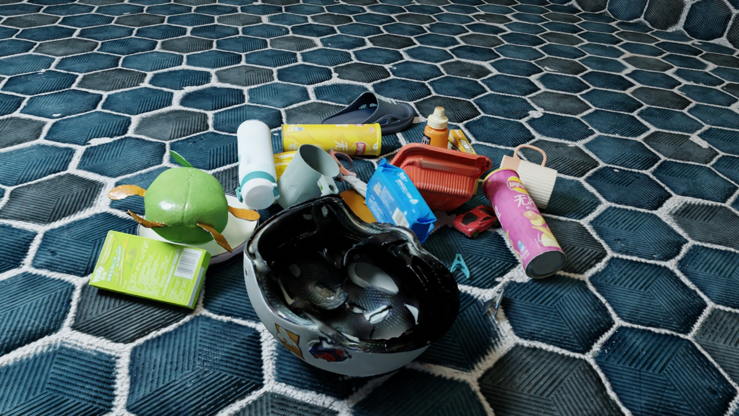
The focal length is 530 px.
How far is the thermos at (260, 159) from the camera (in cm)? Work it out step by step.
Opposite edges: (247, 120), (259, 210)
Real span across the line of sight ≈ 16.7 cm
Apparent span = √((259 - 247)² + (210 - 120)²) = 91 px
Distance from the camera = focal length · real span / apparent span = 530 · 16.7 / 91 = 97.3 cm
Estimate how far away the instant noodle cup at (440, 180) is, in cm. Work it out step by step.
Opposite edges: (390, 162), (478, 179)
Real span across the line of sight ≈ 16.2 cm
Apparent span = √((478 - 390)² + (179 - 162)²) = 90 px
Distance from the camera = focal length · real span / apparent span = 530 · 16.2 / 90 = 95.4 cm
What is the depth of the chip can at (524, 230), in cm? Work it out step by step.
Opposite edges: (495, 170), (551, 274)
Real span across the line of sight ≈ 20.5 cm
Apparent span = √((551 - 495)² + (274 - 170)²) = 118 px
Distance from the camera = focal length · real span / apparent span = 530 · 20.5 / 118 = 92.1 cm
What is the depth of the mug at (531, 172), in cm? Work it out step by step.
Opposite edges: (503, 156), (548, 202)
Real span across the line of sight ≈ 12.7 cm
Apparent span = √((548 - 503)² + (202 - 156)²) = 64 px
Distance from the camera = focal length · real span / apparent span = 530 · 12.7 / 64 = 105.2 cm
